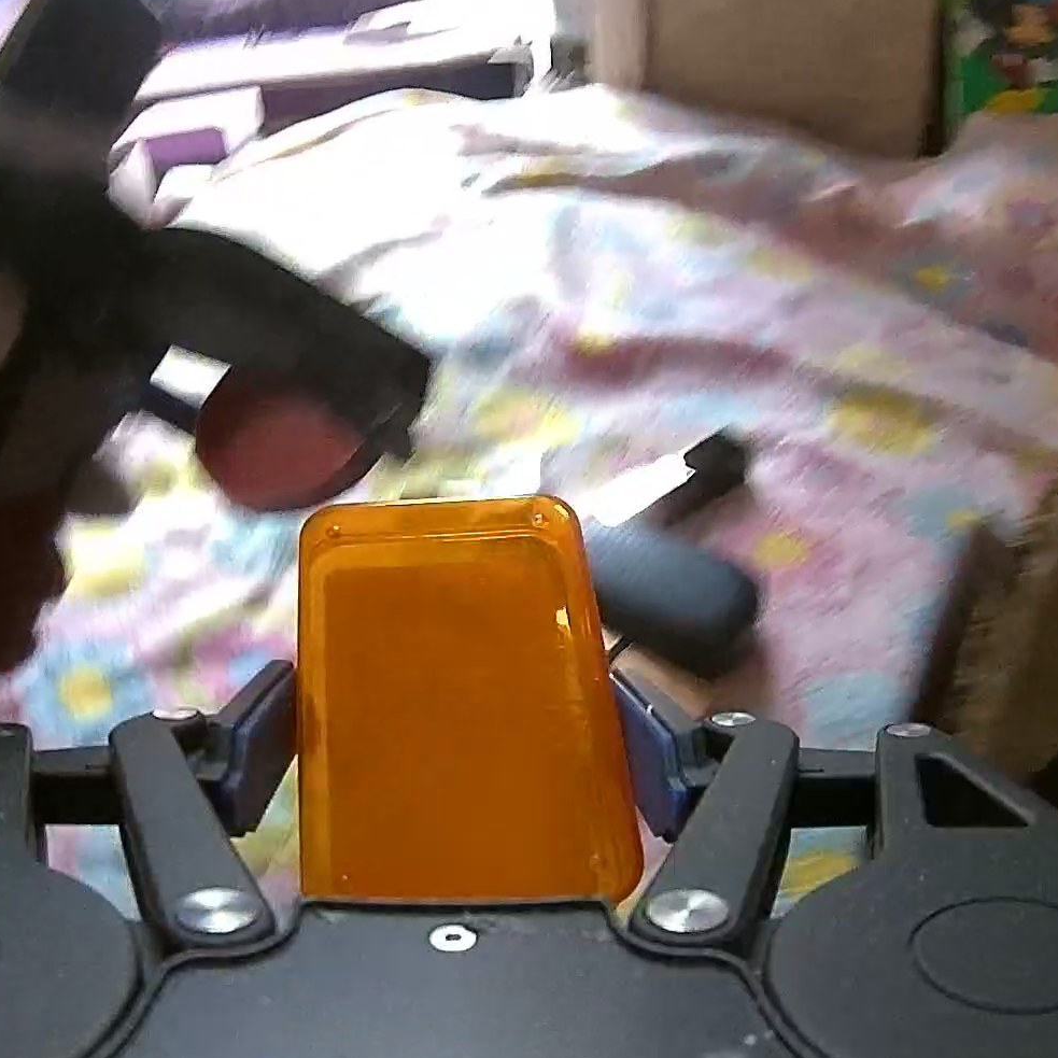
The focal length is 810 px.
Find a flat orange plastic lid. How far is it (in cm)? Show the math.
Pixel: (460, 700)
Edge pixels: (296, 706), (613, 698)
Size in the image = √((613 - 296)² + (706 - 698)²) = 317 px
Physical size ≈ 5.0 cm
Distance from the camera = focal length × physical size / size in the image = 810 × 5.0 / 317 = 12.8 cm
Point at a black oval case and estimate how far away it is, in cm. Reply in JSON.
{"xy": [675, 597], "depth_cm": 29.0}
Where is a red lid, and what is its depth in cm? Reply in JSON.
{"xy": [277, 452], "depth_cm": 26.1}
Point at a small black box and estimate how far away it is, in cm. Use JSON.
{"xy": [707, 463], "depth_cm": 35.3}
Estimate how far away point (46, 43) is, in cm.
13.3
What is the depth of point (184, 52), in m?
1.748
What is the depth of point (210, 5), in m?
1.748
